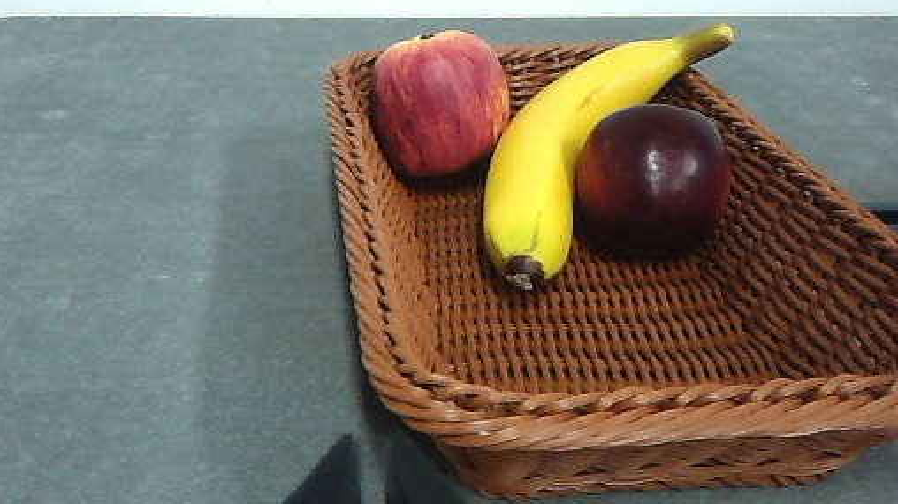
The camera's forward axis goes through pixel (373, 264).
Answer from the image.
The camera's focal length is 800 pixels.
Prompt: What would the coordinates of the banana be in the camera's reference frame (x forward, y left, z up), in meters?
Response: (0.338, -0.065, 0.026)

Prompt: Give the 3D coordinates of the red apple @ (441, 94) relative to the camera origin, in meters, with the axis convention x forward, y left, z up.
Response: (0.381, -0.032, 0.081)

